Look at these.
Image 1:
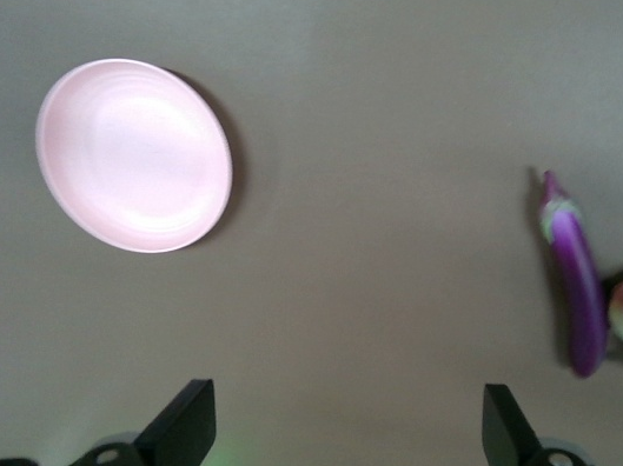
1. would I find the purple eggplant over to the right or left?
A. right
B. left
A. right
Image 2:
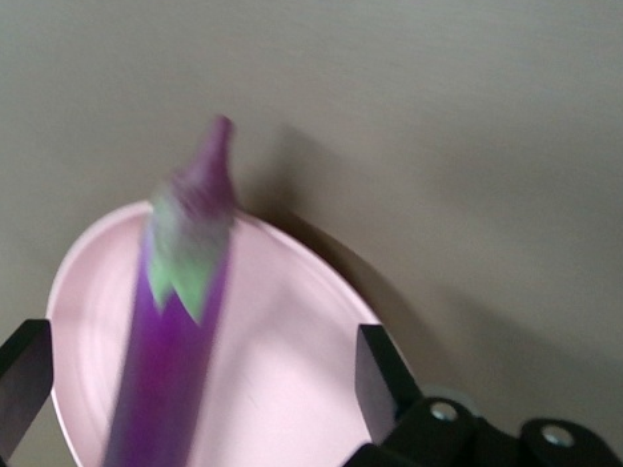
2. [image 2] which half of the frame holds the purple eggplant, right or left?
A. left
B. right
A. left
